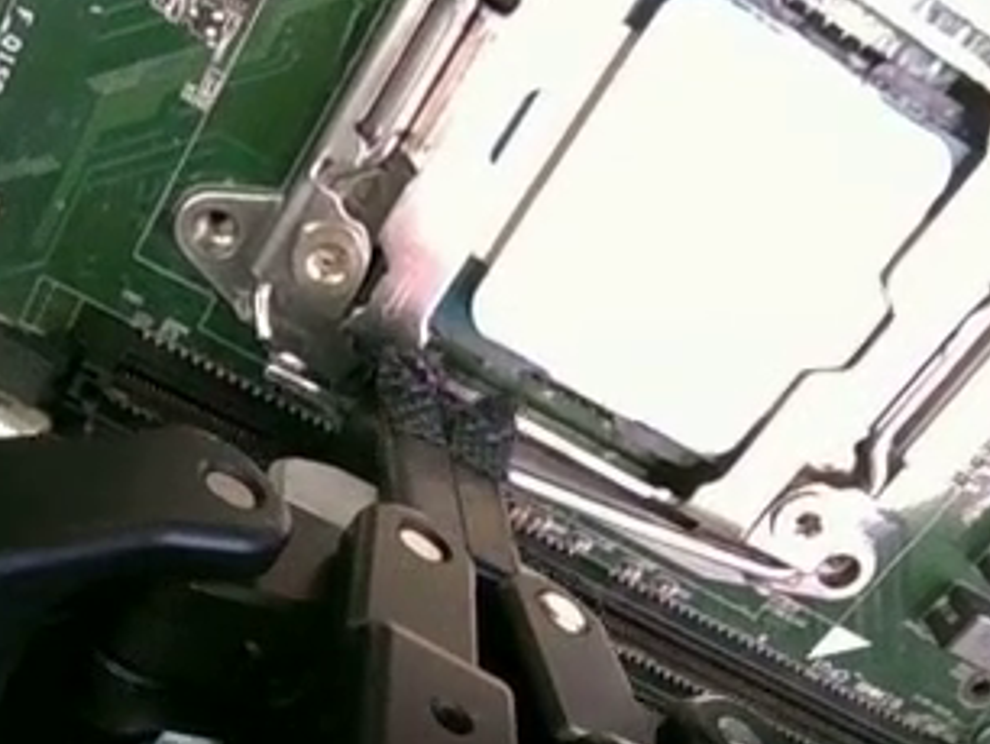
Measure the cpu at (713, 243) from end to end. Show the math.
Physical span ~ 4.3 cm
Edges: (604, 402), (837, 63)
Span in the image = sqrt((837 - 604)**2 + (402 - 63)**2) = 411 px
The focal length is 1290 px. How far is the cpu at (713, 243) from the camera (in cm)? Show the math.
Distance = focal length * physical span / span in the image = 1290 * 4.3 / 411 = 13.5 cm
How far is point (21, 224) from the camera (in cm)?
15.0
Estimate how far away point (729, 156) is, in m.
0.137
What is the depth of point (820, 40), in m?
0.133
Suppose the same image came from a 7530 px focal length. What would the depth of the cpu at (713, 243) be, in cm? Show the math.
Distance = focal length * physical span / span in the image = 7530 * 4.3 / 411 = 78.8 cm
